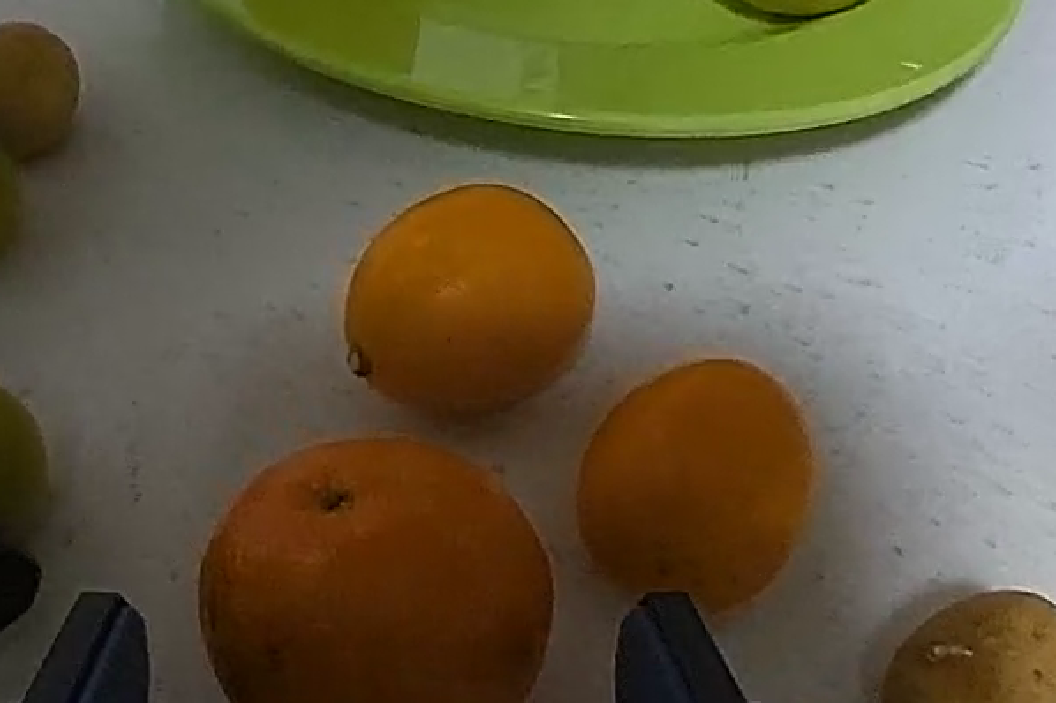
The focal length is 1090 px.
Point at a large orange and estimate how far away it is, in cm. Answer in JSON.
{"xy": [369, 585], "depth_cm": 11.4}
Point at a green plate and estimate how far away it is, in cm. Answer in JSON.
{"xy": [537, 2], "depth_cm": 22.9}
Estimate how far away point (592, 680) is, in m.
0.141
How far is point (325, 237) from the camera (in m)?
0.194
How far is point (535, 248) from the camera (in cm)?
15.3
